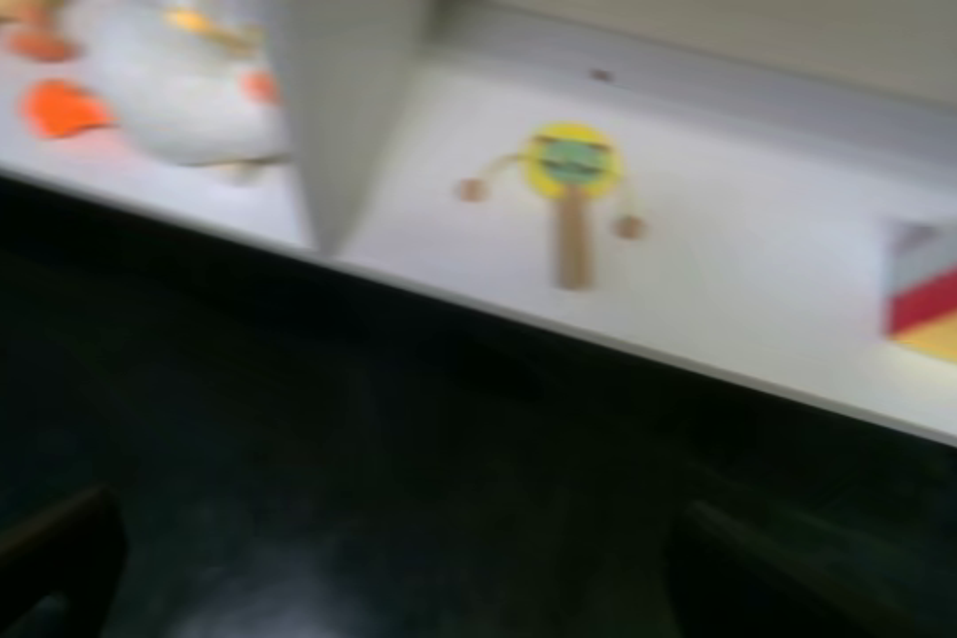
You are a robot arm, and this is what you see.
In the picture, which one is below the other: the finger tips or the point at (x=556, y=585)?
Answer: In the picture, the point at (x=556, y=585) is below the finger tips.
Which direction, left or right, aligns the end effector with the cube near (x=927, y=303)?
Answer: Right for the cube near (x=927, y=303).
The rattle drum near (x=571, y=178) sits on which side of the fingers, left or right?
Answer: Going by the photo, right.
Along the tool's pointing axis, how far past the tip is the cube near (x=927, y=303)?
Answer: Close to 0.181 metres.
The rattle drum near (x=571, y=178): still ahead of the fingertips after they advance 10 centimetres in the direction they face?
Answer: Yes
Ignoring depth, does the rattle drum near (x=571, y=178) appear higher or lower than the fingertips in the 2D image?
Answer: The rattle drum near (x=571, y=178) is higher in the 2D image.
